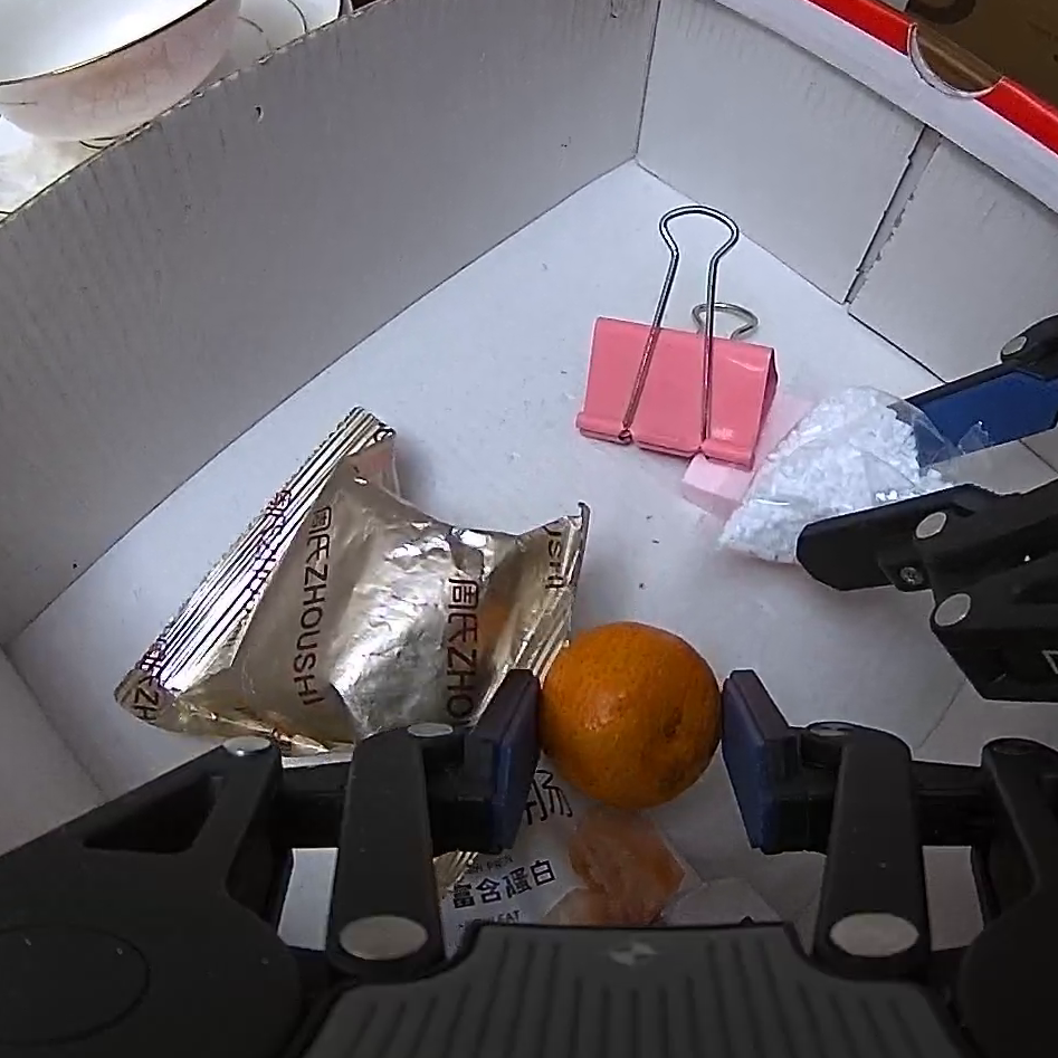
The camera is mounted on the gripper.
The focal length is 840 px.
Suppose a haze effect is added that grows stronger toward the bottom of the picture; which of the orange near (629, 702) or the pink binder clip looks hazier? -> The orange
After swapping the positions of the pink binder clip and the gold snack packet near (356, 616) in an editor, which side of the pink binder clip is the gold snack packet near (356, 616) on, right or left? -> Right
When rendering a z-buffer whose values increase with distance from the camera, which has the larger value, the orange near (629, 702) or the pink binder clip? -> The pink binder clip
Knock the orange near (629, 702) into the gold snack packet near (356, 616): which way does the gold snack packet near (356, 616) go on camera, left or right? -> Left
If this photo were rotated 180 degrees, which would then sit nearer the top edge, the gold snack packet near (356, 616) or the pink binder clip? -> The gold snack packet
